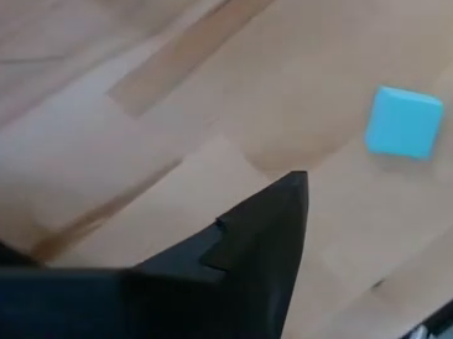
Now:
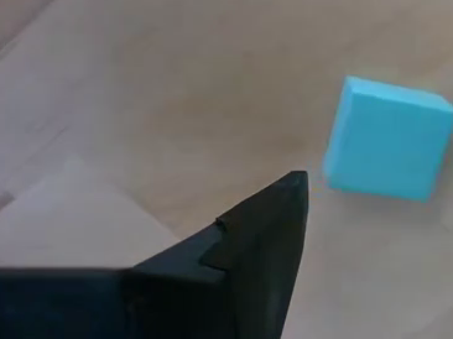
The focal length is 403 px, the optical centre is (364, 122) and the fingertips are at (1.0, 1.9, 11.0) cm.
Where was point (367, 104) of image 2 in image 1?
[391, 101]
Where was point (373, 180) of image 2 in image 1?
[398, 143]
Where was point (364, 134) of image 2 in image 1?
[393, 117]
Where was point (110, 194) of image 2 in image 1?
[238, 158]
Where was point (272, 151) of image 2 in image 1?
[337, 127]
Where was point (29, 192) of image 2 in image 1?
[192, 157]
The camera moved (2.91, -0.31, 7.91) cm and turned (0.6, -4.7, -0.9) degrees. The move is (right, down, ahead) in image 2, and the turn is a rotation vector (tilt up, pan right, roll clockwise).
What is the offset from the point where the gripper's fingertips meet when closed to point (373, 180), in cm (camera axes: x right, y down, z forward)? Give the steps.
Same point in image 1: (398, 143)
Lens distortion: small
With the camera's turn undone = (398, 143) rotated by (-0.6, 4.7, 0.9) degrees = (431, 148)
Shift in x = 431 − 373 = 58 px
Pixels from centre = 431 − 364 = 67 px
Depth = (focal length × move right − pixels from centre × move ahead) ÷ shift = (403 × 2.91 − 67 × 7.91) ÷ 58 = (1172.73 − 529.97) ÷ 58 = 642.76 ÷ 58 = 11.1 cm
Right of the camera = (x − centre x) × depth ÷ focal length = (373 − 364) × 11.1 ÷ 403 = 0.2 cm
Down from the camera = (y − centre y) × depth ÷ focal length = (180 − 122) × 11.1 ÷ 403 = 1.6 cm
From the fingertips = (right, down, depth) − fingertips = (0.2, 1.6, 11.1) − (1.0, 1.9, 11.0) = (-0.8, -0.3, 0.1) cm
Between the fingers? yes
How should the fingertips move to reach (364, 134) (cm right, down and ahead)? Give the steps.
Same point in image 1: (393, 117)
Lens distortion: small
With the camera's turn undone = (393, 117) rotated by (-0.6, 4.7, 0.9) degrees = (427, 122)
Shift in x = 427 − 364 = 63 px
Pixels from centre = 427 − 364 = 63 px
Depth = (focal length × move right − pixels from centre × move ahead) ÷ shift = (403 × 2.91 − 63 × 7.91) ÷ 63 = (1172.73 − 498.33) ÷ 63 = 674.4 ÷ 63 = 10.7 cm
Right of the camera = (x − centre x) × depth ÷ focal length = (364 − 364) × 10.7 ÷ 403 = 0.0 cm
Down from the camera = (y − centre y) × depth ÷ focal length = (134 − 122) × 10.7 ÷ 403 = 0.3 cm
From the fingertips = (right, down, depth) − fingertips = (0.0, 0.3, 10.7) − (1.0, 1.9, 11.0) = (-1.0, -1.6, -0.3) cm
Between the fingers? maybe
